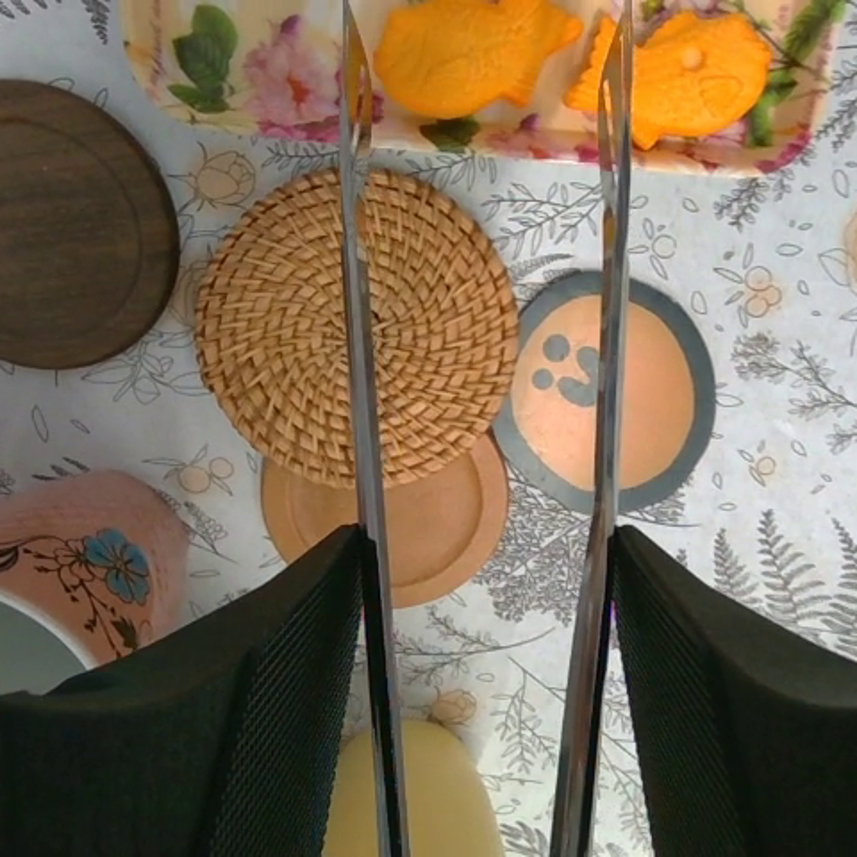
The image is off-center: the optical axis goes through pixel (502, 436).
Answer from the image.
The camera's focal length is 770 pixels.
Prompt: What is the position of the fish-shaped biscuit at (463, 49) expressed in the camera frame? Axes: x forward, y left, z up. Answer in inches.
Response: (8.8, 0.4, 4.5)

